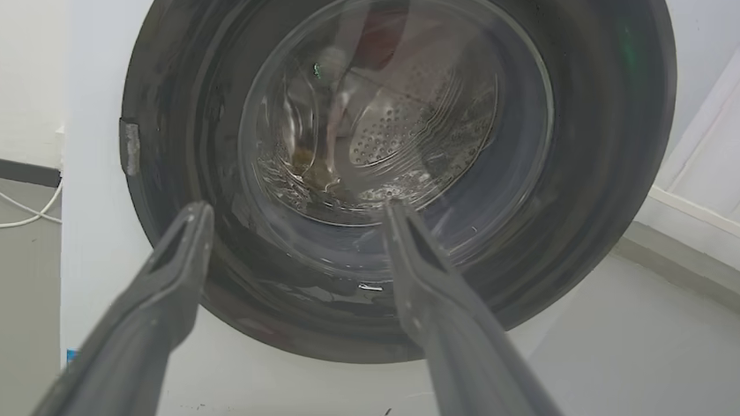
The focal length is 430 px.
How far away from the viewer does the surface at column 543, row 207 sit?
[A] 0.316m [B] 0.207m [C] 0.484m [D] 0.135m
[C] 0.484m

what is distance of the surface at column 372, row 378 to the camera
[A] 0.158m [B] 0.312m [C] 0.620m
[C] 0.620m

Tell me how far into the scene the surface at column 392, row 379 sits, measured from the camera.
[A] 0.627m [B] 0.309m
[A] 0.627m

Between the surface at column 176, row 157 and the surface at column 560, row 219, which is further from where the shot was taken?
[A] the surface at column 176, row 157 [B] the surface at column 560, row 219
[B] the surface at column 560, row 219

Give me the depth of the surface at column 647, row 12.
[A] 0.178m [B] 0.367m [C] 1.571m [D] 0.760m
[B] 0.367m

Camera-to-surface at column 27, row 265 range?
[A] 0.758m [B] 0.329m [C] 0.499m
[A] 0.758m

